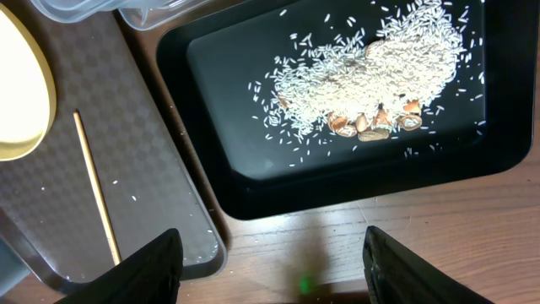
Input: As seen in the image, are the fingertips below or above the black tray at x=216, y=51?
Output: below
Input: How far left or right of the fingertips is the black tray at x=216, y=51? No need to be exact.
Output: left by 5 cm
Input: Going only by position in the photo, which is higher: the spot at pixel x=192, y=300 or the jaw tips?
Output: the jaw tips
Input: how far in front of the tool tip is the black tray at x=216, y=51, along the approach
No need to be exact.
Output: 19 cm
